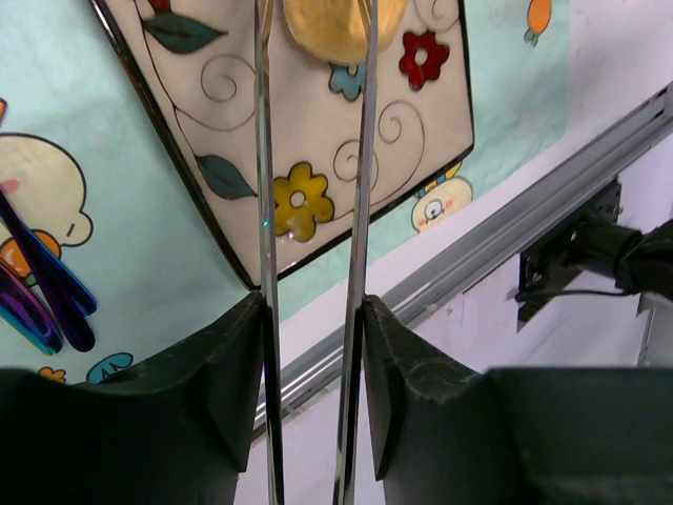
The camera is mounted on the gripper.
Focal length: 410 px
Depth-wise, which is further back, the bread near (331, 27) or pixel (506, 239)? Answer in a sentence.

That would be pixel (506, 239).

What distance separates the bread near (331, 27) from pixel (139, 314)? Answer in a sentence.

The distance is about 18.7 cm.

Is the camera closer to pixel (139, 314) than to pixel (528, 300)? (Y/N)

Y

Can you tell me whether pixel (442, 179) or pixel (29, 80) is closer to the camera? Tell me briefly.

Pixel (29, 80), I think.

how far away is pixel (472, 127) from the camera in this shot
Tell me briefly.

About 31.5 cm.

From the camera, how far is pixel (521, 25)? Tell me briefly.

33.6 cm or so.

